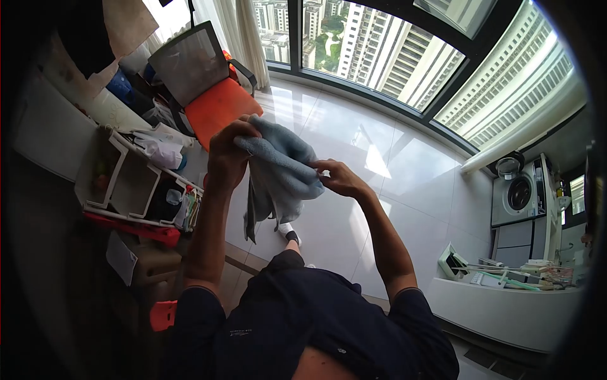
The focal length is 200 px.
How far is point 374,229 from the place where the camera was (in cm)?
41.2

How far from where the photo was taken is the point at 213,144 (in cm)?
26.0

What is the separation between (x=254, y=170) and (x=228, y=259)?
3.837 ft

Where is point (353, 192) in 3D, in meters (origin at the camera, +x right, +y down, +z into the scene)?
(0.107, 0.007, 0.416)

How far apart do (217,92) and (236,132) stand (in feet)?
4.060

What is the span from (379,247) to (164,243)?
1.184m

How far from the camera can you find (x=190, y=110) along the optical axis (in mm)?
1175

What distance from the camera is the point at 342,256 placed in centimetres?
125.1

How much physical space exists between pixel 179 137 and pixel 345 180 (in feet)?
3.067

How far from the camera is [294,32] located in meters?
1.124

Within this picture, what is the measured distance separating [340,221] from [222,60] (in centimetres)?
134.6

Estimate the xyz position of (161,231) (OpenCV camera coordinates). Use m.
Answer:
(-0.871, 0.255, 0.932)

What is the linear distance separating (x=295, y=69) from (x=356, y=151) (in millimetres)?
1219

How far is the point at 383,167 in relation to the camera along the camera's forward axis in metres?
1.495

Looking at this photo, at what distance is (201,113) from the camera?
115.2 cm

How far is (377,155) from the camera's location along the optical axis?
60.63 inches

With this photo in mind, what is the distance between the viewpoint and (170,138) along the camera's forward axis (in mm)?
812

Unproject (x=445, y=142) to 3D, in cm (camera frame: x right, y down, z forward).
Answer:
(136.1, -44.9, 147.3)
